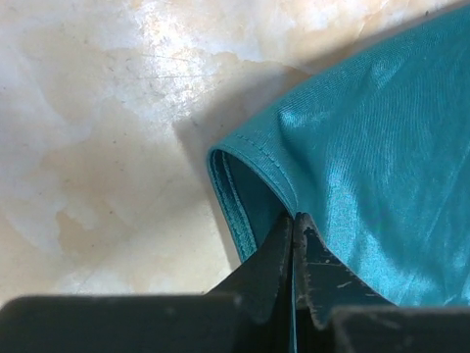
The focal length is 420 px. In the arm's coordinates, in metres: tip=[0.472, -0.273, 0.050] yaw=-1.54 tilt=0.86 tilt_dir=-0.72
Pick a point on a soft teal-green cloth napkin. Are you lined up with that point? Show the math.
Soft teal-green cloth napkin: pixel (439, 146)
Where the gripper would land if lowered vertically: (253, 202)
Error right in the image ≈ 0.122 m
Error up in the image ≈ 0.005 m
Image right, in the arm's axes = (cos(yaw), sin(yaw)) = (cos(-1.54), sin(-1.54)) = (0.031, -1.000)
Image up, in the arm's axes = (-sin(yaw), cos(yaw)) = (1.000, 0.031)
Move = error right * image right + error up * image up = 0.122 * (0.031, -1.000) + 0.005 * (1.000, 0.031) = (0.009, -0.122) m
New position = tip + move = (0.472, -0.273) + (0.009, -0.122) = (0.481, -0.395) m
Length of the move = sqrt(0.009^2 + (-0.122)^2) = 0.122 m
Lined up (within 0.02 m)? 0.122 >= 0.02, so no
